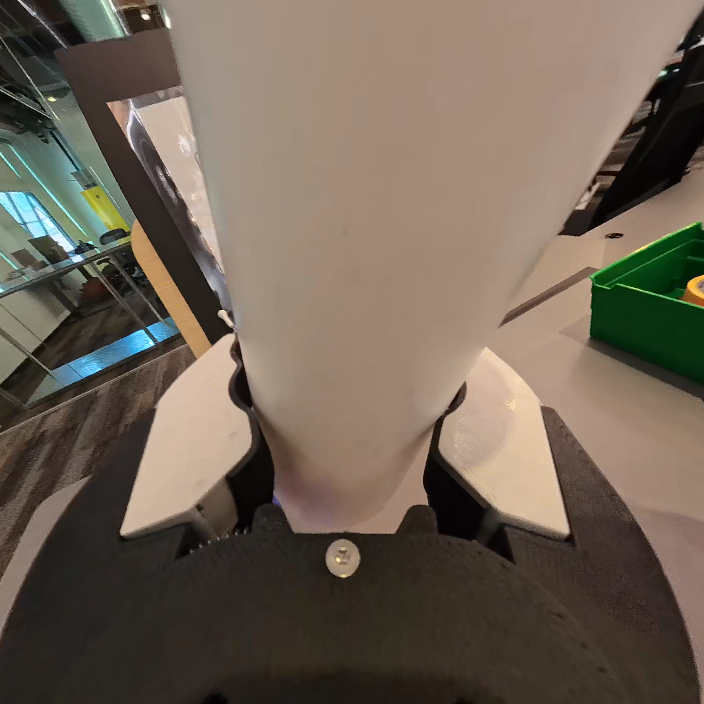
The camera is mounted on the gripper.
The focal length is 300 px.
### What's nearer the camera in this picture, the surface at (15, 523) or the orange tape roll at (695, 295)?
the orange tape roll at (695, 295)

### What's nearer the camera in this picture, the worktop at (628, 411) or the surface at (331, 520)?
the surface at (331, 520)

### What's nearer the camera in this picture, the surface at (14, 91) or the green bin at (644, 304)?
the green bin at (644, 304)

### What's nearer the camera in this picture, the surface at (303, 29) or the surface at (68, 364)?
the surface at (303, 29)

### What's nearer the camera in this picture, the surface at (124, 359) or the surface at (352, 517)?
the surface at (352, 517)

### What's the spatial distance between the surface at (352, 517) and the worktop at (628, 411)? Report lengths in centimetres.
approximately 40.2 centimetres

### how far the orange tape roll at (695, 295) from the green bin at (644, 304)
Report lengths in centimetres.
approximately 10.5 centimetres

